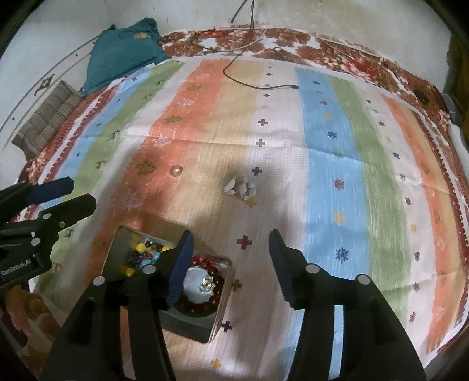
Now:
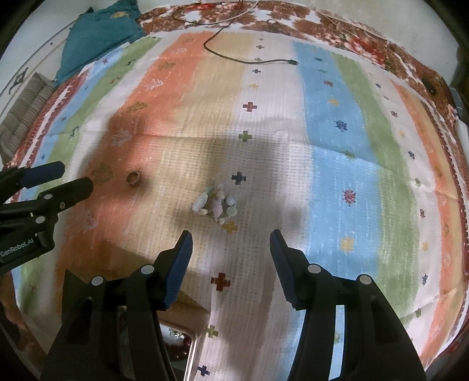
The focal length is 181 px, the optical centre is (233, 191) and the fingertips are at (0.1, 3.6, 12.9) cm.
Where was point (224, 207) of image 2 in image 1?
[247, 188]
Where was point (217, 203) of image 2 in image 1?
[242, 186]
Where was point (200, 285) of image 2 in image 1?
[229, 244]
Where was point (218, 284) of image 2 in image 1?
[242, 244]
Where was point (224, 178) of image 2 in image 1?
[246, 171]
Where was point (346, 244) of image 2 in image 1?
[338, 218]
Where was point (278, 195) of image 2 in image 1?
[285, 180]
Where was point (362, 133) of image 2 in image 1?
[349, 139]
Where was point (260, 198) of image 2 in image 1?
[272, 183]
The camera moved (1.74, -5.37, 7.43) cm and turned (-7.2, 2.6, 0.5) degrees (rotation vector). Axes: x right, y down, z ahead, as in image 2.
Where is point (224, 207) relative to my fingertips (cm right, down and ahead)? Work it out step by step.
Match in image 1: (247, 188)
Lens distortion: small
Without the rotation = (247, 188) rotated by (7.2, -2.6, -0.5) degrees = (239, 165)
Parallax in y = 165 - 207 = -42 px
Pixels from centre = 165 - 191 = -26 px
Depth = (focal length * move down - pixels from centre * move ahead) / parallax = (181 * (-5.37) - (-26) * 7.43) / (-42) = (-971.97 - (-193.18)) / (-42) = -778.79 / (-42) = 18.5 cm
Right of the camera = (x - centre x) * depth / focal length = (224 - 233) * 18.5 / 181 = -0.9 cm
Down from the camera = (y - centre y) * depth / focal length = (207 - 191) * 18.5 / 181 = 1.6 cm
From the fingertips = (right, down, depth) - fingertips = (-0.9, 1.6, 18.5) - (0.1, 3.6, 12.9) = (-1.0, -2.0, 5.6) cm
Is that point where the fingertips would close? no
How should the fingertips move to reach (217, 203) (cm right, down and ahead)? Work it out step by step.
Match in image 1: (242, 186)
Lens distortion: small
Without the rotation = (242, 186) rotated by (7.2, -2.6, -0.5) degrees = (234, 163)
Parallax in y = 163 - 203 = -40 px
Pixels from centre = 163 - 191 = -28 px
Depth = (focal length * move down - pixels from centre * move ahead) / parallax = (181 * (-5.37) - (-28) * 7.43) / (-40) = (-971.97 - (-208.04)) / (-40) = -763.93 / (-40) = 19.1 cm
Right of the camera = (x - centre x) * depth / focal length = (217 - 233) * 19.1 / 181 = -1.7 cm
Down from the camera = (y - centre y) * depth / focal length = (203 - 191) * 19.1 / 181 = 1.3 cm
From the fingertips = (right, down, depth) - fingertips = (-1.7, 1.3, 19.1) - (0.1, 3.6, 12.9) = (-1.8, -2.3, 6.2) cm
Is that point where the fingertips would close? no
